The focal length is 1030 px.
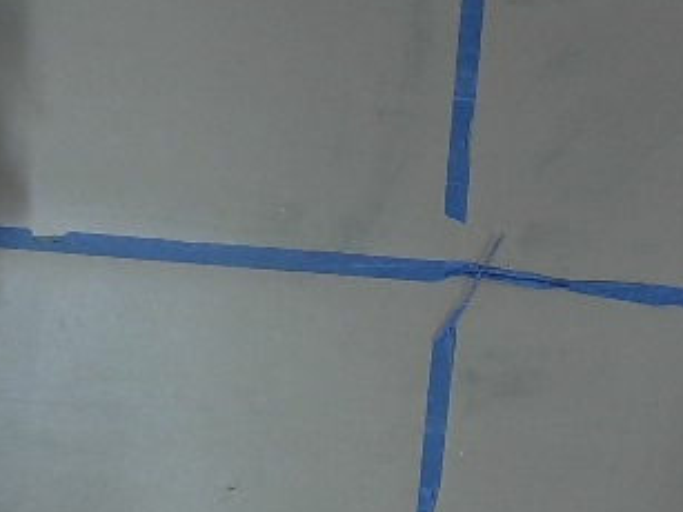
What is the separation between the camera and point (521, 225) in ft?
1.503

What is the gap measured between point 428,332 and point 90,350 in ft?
0.504

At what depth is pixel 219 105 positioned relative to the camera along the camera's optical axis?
461mm

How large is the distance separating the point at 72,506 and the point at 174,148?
6.78 inches

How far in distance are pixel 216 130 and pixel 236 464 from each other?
0.151m

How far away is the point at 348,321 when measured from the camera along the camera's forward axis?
465 mm

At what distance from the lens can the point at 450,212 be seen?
0.459 metres

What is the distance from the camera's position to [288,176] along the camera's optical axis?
0.462m

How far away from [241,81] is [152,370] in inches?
5.33

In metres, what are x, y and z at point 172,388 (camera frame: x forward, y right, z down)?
(0.471, -0.077, 0.060)

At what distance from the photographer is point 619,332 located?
45.9cm

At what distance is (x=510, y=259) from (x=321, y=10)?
0.136m

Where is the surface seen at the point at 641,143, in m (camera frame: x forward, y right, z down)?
(0.453, 0.131, -0.049)

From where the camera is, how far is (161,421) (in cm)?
47.3

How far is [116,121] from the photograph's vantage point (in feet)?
1.521

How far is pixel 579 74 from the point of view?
45.2 cm

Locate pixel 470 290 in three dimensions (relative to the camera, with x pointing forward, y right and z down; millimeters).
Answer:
(461, 58, 15)

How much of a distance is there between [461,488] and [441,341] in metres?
0.069
